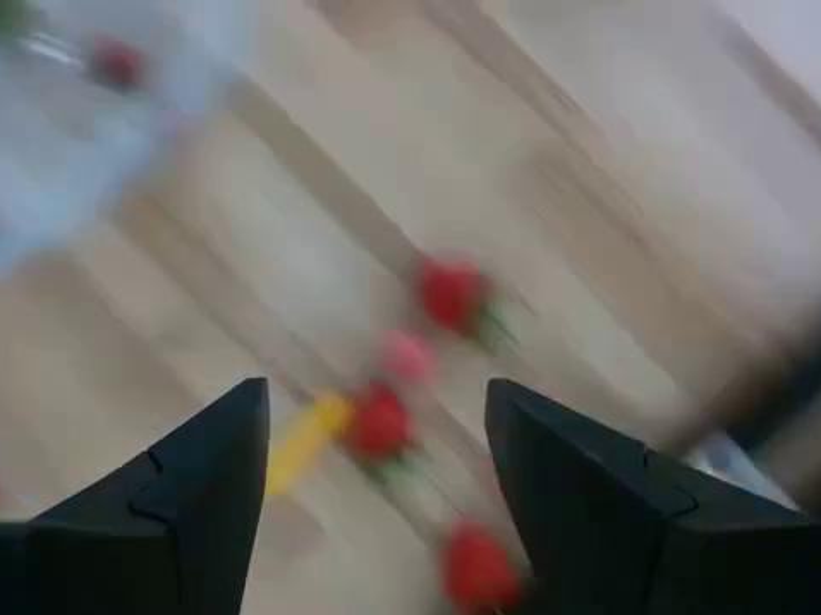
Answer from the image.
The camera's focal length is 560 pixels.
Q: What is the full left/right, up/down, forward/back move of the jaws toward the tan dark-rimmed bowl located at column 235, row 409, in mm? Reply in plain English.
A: There isn't a tan dark-rimmed bowl in this view.
